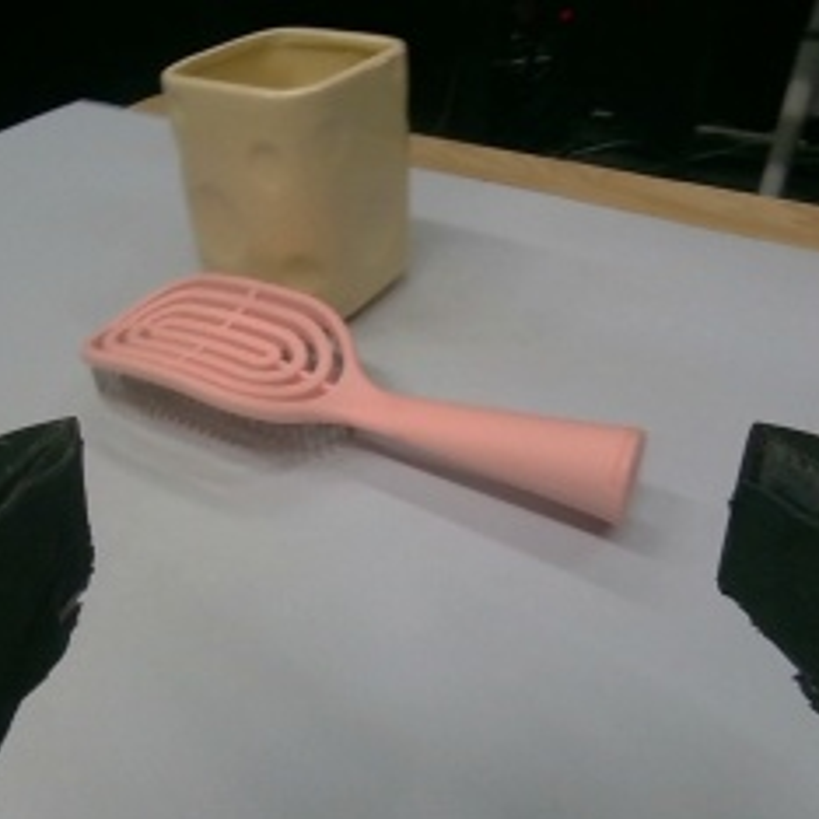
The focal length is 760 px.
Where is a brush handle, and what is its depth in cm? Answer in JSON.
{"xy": [561, 460], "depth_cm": 23.6}
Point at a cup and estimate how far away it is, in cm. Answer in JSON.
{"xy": [285, 99], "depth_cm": 27.9}
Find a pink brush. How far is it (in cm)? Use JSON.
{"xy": [229, 341], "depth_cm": 30.2}
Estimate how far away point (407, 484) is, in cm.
27.4
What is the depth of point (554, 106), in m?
1.90
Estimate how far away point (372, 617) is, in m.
0.23
